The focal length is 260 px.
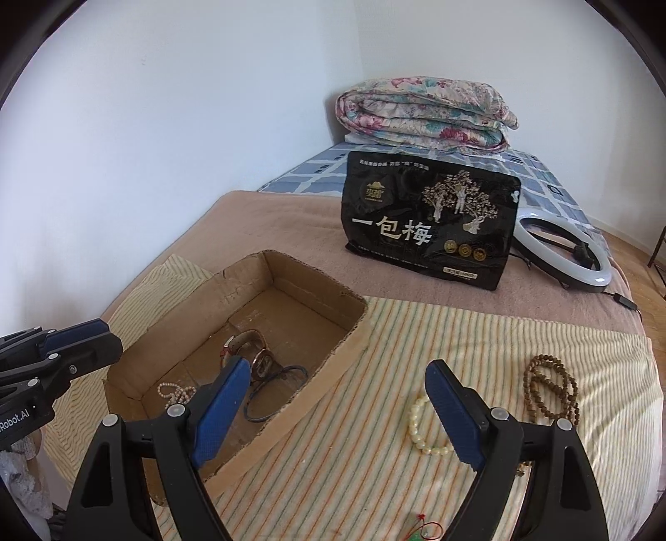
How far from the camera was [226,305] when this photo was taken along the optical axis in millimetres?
296

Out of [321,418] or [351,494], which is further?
[321,418]

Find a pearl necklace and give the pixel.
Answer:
(175, 392)

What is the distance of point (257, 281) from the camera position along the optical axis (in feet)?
1.047

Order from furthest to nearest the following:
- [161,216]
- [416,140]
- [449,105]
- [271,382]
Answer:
1. [416,140]
2. [449,105]
3. [161,216]
4. [271,382]

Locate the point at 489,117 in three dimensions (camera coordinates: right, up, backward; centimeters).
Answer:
(58.0, 64.5, -66.8)

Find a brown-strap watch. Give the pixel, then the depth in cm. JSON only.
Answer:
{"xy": [250, 346], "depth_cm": 27.4}

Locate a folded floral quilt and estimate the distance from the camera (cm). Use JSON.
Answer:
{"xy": [425, 112], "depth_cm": 78.5}

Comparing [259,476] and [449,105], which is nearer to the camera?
[259,476]

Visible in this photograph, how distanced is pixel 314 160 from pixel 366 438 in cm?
90.5

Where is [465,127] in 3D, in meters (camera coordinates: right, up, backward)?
(0.513, 0.638, -0.764)

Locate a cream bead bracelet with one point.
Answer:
(425, 429)

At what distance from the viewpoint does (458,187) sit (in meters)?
0.264

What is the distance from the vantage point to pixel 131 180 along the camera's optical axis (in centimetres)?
35.4

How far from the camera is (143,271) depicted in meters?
0.417

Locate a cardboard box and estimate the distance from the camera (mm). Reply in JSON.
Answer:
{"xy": [316, 375], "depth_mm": 181}

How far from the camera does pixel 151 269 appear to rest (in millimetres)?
419

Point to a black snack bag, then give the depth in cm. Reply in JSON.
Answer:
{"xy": [429, 225], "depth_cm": 30.9}

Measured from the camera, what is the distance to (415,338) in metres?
0.262

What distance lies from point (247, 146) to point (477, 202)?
626 millimetres

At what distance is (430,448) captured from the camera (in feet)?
0.569

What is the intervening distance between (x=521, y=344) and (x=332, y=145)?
109.2cm

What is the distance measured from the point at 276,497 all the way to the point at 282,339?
166 mm
